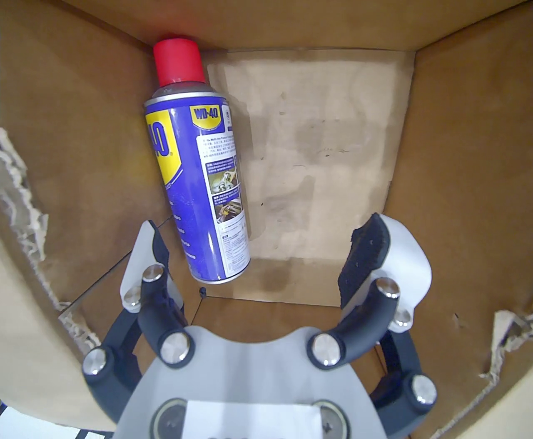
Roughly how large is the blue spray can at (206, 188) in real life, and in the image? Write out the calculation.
True size: about 18.9 cm
Edges: (168, 39), (230, 280)
Apparent size = sqrt((230 - 168)^2 + (280 - 39)^2) = 249 px
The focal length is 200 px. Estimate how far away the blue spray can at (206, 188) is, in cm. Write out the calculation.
Distance = focal length * true size / apparent size = 200 * 18.9 / 249 = 15.2 cm
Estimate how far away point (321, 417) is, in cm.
4.3
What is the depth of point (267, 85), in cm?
16.9
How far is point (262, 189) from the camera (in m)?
0.21
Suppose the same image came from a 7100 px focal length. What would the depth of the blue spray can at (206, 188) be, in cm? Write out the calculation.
Distance = focal length * true size / apparent size = 7100 * 18.9 / 249 = 538.9 cm
